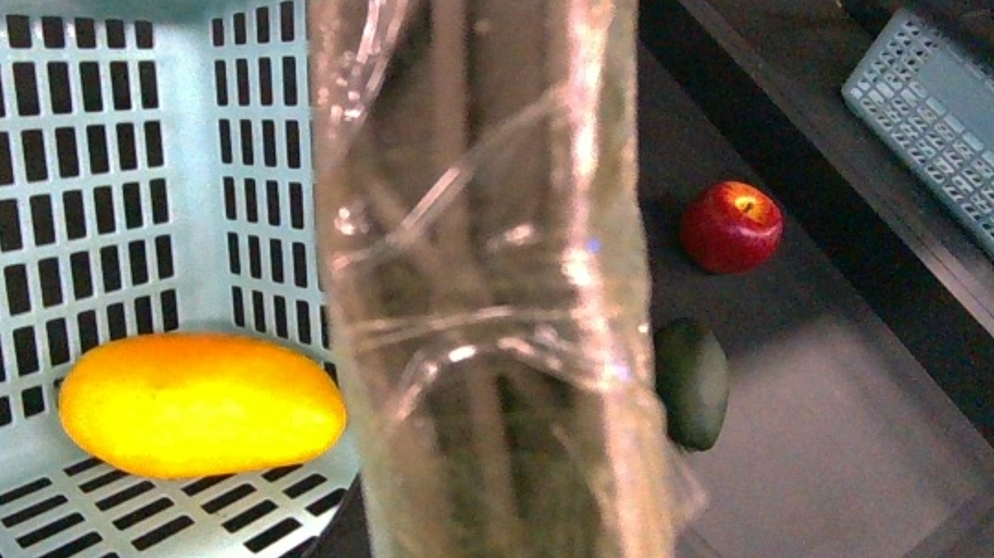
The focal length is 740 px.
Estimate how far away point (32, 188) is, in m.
0.293
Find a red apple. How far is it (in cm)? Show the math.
Pixel: (730, 230)
Opposite edges: (680, 227), (781, 227)
Apparent span = 781 - 680 = 101 px
Real span: about 8.7 cm
Depth = focal length * real span / apparent span = 740 * 8.7 / 101 = 63.7 cm
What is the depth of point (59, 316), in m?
0.310
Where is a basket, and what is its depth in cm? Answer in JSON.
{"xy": [68, 149], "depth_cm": 30.0}
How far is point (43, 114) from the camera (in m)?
0.291
